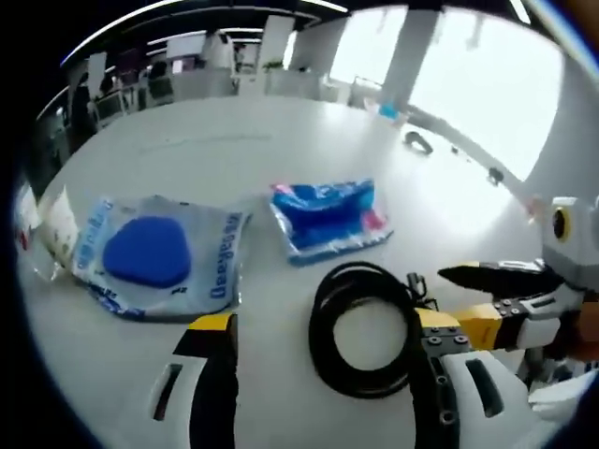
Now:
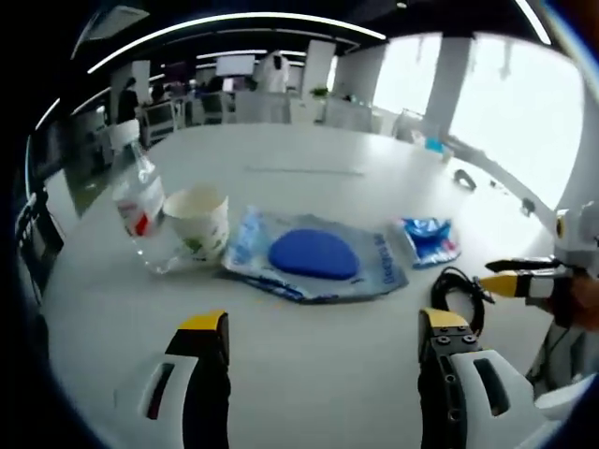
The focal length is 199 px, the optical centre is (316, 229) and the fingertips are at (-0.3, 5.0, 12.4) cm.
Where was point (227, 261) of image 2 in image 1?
[74, 266]
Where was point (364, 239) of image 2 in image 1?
[211, 225]
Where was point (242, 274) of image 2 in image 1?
[82, 280]
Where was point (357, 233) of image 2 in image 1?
[205, 215]
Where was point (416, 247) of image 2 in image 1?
[293, 229]
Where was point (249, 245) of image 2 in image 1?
[94, 244]
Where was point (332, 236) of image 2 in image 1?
[174, 223]
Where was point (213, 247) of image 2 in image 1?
[63, 252]
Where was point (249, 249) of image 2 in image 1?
[94, 249]
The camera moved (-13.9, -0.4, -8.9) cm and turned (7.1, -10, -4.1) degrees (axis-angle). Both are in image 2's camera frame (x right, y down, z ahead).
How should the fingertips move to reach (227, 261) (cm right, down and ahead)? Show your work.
Match in image 1: (74, 266)
Lens distortion: too large to triangulate
Depth by eye ≈ 20.4 cm
Right of the camera ≈ -10.0 cm
Down from the camera ≈ 3.6 cm
From the fingertips = (right, down, depth) − fingertips = (-10.0, 3.6, 20.4) − (-0.3, 5.0, 12.4) = (-9.7, -1.4, 8.0) cm
Between the fingers? no
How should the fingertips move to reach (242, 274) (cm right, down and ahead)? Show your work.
Match in image 1: (82, 280)
Lens distortion: too large to triangulate
Depth by eye ≈ 20.4 cm
Right of the camera ≈ -8.2 cm
Down from the camera ≈ 5.0 cm
From the fingertips = (right, down, depth) − fingertips = (-8.2, 5.0, 20.4) − (-0.3, 5.0, 12.4) = (-7.9, 0.0, 8.0) cm
Between the fingers? no
